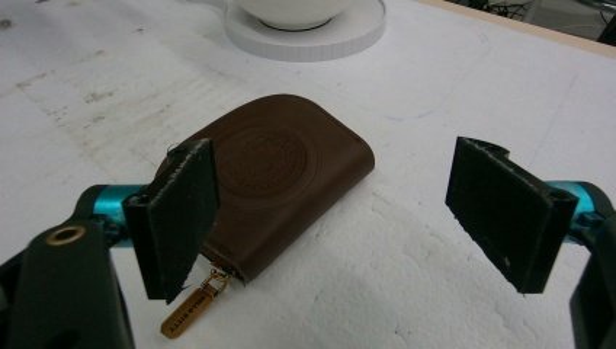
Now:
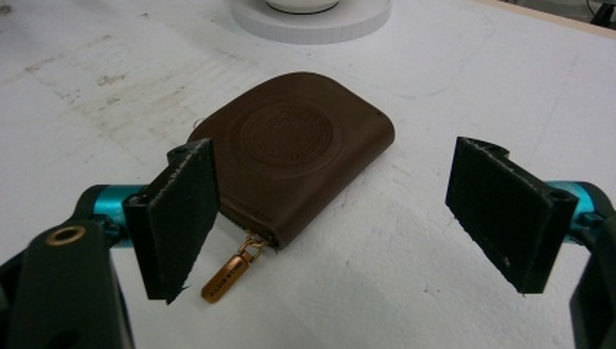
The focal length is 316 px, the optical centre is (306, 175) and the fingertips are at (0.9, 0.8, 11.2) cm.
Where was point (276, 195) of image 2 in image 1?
[242, 228]
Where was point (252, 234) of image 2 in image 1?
[216, 267]
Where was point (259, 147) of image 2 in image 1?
[230, 175]
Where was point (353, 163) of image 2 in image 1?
[327, 193]
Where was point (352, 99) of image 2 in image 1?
[331, 124]
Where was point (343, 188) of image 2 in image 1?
[316, 219]
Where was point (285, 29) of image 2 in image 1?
[275, 47]
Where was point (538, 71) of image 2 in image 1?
[534, 92]
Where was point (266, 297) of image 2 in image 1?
[229, 333]
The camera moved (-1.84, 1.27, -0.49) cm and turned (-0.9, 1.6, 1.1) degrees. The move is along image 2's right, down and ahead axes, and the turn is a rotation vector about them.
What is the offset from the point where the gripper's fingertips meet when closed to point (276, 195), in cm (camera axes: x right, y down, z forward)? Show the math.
Same point in image 1: (242, 228)
Lens distortion: small
With the camera's turn undone = (242, 228) rotated by (0.9, -1.6, -1.1) degrees = (234, 225)
Shift in x = 234 - 276 = -42 px
Pixels from centre = 234 - 306 = -72 px
Depth = (focal length * move right - pixels from centre * move ahead) / shift = (316 * (-1.84) - (-72) * (-0.49)) / (-42) = (-581.44 - 35.28) / (-42) = -616.72 / (-42) = 14.7 cm
Right of the camera = (x - centre x) * depth / focal length = (276 - 306) * 14.7 / 316 = -1.4 cm
Down from the camera = (y - centre y) * depth / focal length = (195 - 175) * 14.7 / 316 = 0.9 cm
Offset = (right, down, depth) - fingertips = (-1.4, 0.9, 14.7) - (0.9, 0.8, 11.2) = (-2.3, 0.1, 3.5) cm
Would closing now pinch that exact spot? no
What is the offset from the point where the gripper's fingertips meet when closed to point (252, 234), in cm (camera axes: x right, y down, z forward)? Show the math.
Same point in image 1: (216, 267)
Lens distortion: small
With the camera's turn undone = (216, 267) rotated by (0.9, -1.6, -1.1) degrees = (209, 264)
Shift in x = 209 - 252 = -43 px
Pixels from centre = 209 - 306 = -97 px
Depth = (focal length * move right - pixels from centre * move ahead) / shift = (316 * (-1.84) - (-97) * (-0.49)) / (-43) = (-581.44 - 47.53) / (-43) = -628.97 / (-43) = 14.6 cm
Right of the camera = (x - centre x) * depth / focal length = (252 - 306) * 14.6 / 316 = -2.5 cm
Down from the camera = (y - centre y) * depth / focal length = (234 - 175) * 14.6 / 316 = 2.7 cm
Offset = (right, down, depth) - fingertips = (-2.5, 2.7, 14.6) - (0.9, 0.8, 11.2) = (-3.4, 1.9, 3.4) cm
Would closing now pinch that exact spot? no
